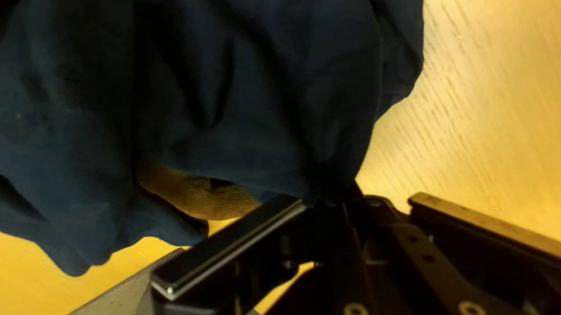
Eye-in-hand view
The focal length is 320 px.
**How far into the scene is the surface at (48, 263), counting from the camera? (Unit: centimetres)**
33.3 centimetres

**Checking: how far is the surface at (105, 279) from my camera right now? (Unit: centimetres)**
34.1 centimetres

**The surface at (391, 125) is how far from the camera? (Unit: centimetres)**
24.8 centimetres

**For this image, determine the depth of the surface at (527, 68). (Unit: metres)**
0.223 metres

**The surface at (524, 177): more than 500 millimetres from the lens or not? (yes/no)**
No

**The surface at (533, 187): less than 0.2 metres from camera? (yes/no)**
No

